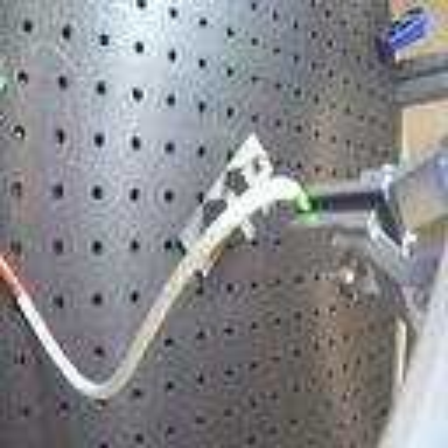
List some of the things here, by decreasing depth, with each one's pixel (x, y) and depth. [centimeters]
- metal bracket: [425, 78], 39.0 cm
- blue clamp: [411, 26], 38.0 cm
- metal bracket: [250, 162], 27.6 cm

